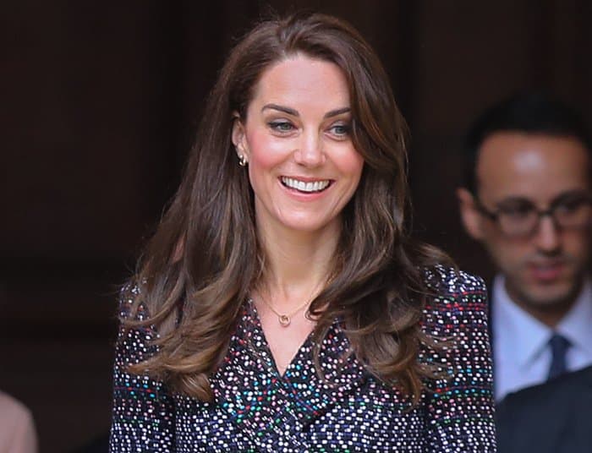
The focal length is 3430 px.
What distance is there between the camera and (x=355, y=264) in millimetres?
5586

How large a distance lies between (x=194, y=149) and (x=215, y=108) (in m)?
0.17

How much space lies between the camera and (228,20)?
11672mm

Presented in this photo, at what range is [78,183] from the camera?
12.2 m

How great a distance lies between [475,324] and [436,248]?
257mm

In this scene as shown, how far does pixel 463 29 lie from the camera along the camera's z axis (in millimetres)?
11633

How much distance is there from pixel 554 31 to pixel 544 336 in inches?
95.7

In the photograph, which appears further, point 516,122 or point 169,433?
point 516,122

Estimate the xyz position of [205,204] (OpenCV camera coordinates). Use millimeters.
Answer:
(-152, -38, 5797)

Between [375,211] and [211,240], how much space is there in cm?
30

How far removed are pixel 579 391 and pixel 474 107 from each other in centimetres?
448

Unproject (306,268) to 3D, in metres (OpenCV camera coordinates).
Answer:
(0.02, 0.07, 5.70)

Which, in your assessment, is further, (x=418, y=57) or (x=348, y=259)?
(x=418, y=57)

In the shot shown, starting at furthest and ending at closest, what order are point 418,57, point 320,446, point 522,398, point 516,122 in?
point 418,57 → point 516,122 → point 522,398 → point 320,446

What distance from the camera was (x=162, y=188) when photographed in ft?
39.9

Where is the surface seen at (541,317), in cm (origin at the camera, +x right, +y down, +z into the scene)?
(67, 25, 938)

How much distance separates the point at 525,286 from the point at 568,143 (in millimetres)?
509

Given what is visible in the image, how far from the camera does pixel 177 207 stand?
19.3 feet

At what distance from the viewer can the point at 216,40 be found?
463 inches

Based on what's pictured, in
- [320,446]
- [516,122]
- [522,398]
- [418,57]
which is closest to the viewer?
[320,446]

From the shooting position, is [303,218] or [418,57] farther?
[418,57]

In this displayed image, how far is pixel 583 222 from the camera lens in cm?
925

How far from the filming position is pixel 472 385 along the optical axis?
5.53m
